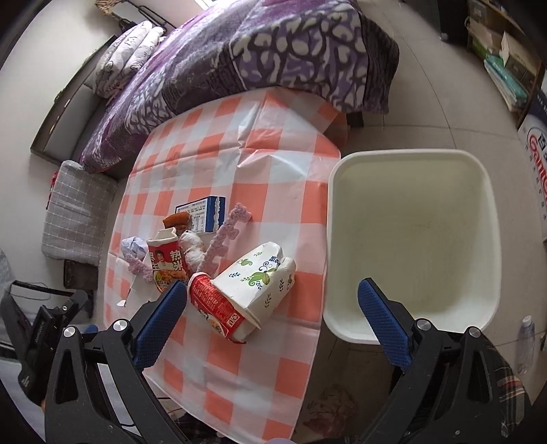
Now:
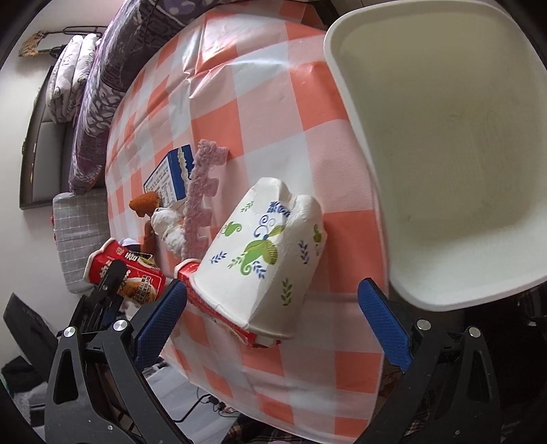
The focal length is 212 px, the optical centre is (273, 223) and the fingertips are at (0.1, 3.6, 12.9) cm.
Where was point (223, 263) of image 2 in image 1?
[237, 278]
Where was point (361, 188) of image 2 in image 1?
[319, 263]
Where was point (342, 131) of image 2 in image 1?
[319, 231]
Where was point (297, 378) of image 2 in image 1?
[247, 377]
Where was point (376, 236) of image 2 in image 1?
[320, 290]
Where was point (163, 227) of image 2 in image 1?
[188, 245]
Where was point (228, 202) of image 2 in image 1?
[240, 246]
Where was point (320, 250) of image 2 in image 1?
[289, 287]
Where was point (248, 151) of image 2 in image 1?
[264, 221]
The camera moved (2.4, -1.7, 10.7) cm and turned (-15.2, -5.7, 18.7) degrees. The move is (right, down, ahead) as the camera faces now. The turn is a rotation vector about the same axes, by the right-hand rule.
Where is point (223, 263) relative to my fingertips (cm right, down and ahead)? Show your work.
Same point in image 1: (237, 278)
Lens distortion: small
With the camera's turn undone = (237, 278) rotated by (15.2, 5.7, -18.7) degrees = (269, 226)
Disparity in x = 269 − 223 = 46 px
Pixels from centre = 269 − 273 = -4 px
Depth = (focal length × move right − pixels from centre × move ahead) / disparity = (212 × 2.4 − (-4) × 10.7) / 46 = (508.8 − (-42.8)) / 46 = 551.6 / 46 = 12.0 cm
Right of the camera ≈ -2.9 cm
Down from the camera ≈ 2.4 cm
Offset = (right, down, depth) − fingertips = (-2.9, 2.4, 12.0) − (0.1, 3.6, 12.9) = (-3.0, -1.2, -0.9) cm
Between the fingers? maybe
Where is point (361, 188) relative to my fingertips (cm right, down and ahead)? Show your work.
Same point in image 1: (319, 263)
Lens distortion: too large to triangulate
Depth by eye ≈ 11.3 cm
Right of the camera ≈ 5.1 cm
Down from the camera ≈ -2.0 cm
Offset = (right, down, depth) − fingertips = (5.1, -2.0, 11.3) − (0.1, 3.6, 12.9) = (5.0, -5.6, -1.6) cm
Between the fingers? no
